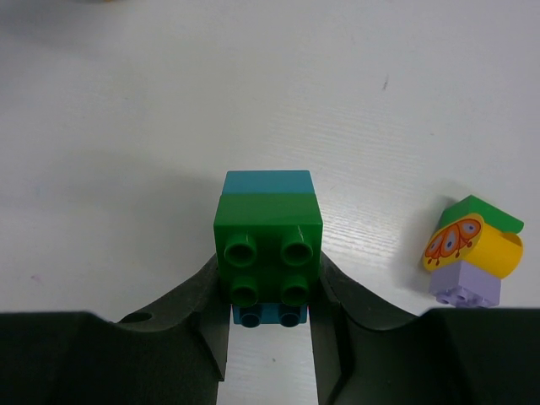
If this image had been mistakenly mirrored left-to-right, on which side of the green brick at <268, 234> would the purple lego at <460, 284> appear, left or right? Left
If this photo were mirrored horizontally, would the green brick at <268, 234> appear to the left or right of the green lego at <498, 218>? Right
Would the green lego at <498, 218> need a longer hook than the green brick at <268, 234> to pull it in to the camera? Yes
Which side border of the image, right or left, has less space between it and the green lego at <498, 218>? Right
